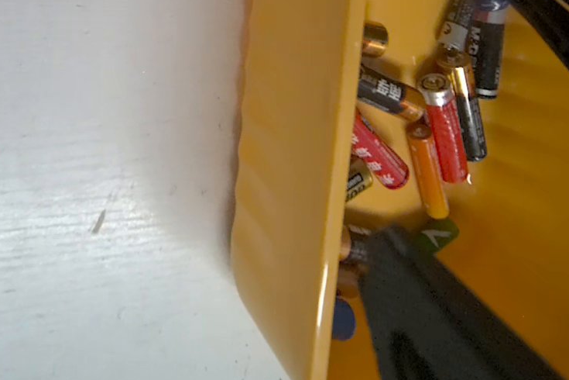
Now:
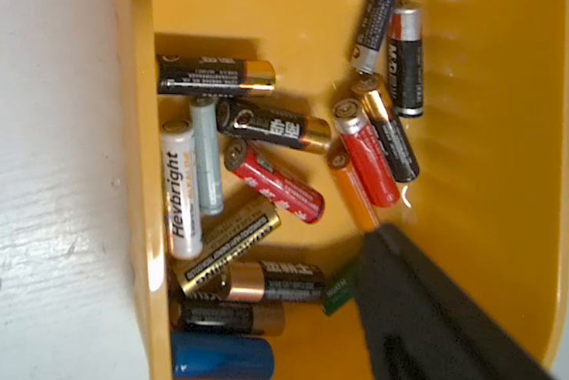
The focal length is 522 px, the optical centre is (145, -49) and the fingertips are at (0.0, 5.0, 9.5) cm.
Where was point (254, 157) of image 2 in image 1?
[359, 114]
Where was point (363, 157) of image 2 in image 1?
[443, 130]
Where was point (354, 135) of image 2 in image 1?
[439, 108]
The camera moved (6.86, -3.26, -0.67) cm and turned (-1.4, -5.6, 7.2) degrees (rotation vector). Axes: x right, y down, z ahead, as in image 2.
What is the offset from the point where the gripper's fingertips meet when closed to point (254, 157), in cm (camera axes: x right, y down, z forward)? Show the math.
Same point in image 1: (359, 114)
Lens distortion: small
Without the rotation = (359, 114) rotated by (1.4, 5.6, -7.2) degrees = (439, 75)
Disparity in x = 439 - 254 = 185 px
Pixels from centre = 439 - 145 = 294 px
Depth = (focal length * move right - pixels from centre * move ahead) / disparity = (522 * 6.86 - 294 * (-0.67)) / 185 = (3580.92 - (-196.98)) / 185 = 3777.9 / 185 = 20.4 cm
Right of the camera: about 4.2 cm
Down from the camera: about 7.5 cm
Offset = (right, down, depth) - fingertips = (4.2, 7.5, 20.4) - (0.0, 5.0, 9.5) = (4.2, 2.5, 10.9) cm
Would the fingertips close on that exact spot? no
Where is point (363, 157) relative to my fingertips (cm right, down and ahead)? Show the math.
Same point in image 1: (443, 130)
Lens distortion: small
Without the rotation = (443, 130) rotated by (1.4, 5.6, -7.2) degrees = (533, 83)
Disparity in x = 533 - 363 = 170 px
Pixels from centre = 533 - 145 = 388 px
Depth = (focal length * move right - pixels from centre * move ahead) / disparity = (522 * 6.86 - 388 * (-0.67)) / 170 = (3580.92 - (-259.96)) / 170 = 3840.88 / 170 = 22.6 cm
Right of the camera: about 9.4 cm
Down from the camera: about 8.3 cm
Offset = (right, down, depth) - fingertips = (9.4, 8.3, 22.6) - (0.0, 5.0, 9.5) = (9.4, 3.3, 13.1) cm
Would the fingertips close on that exact spot? no
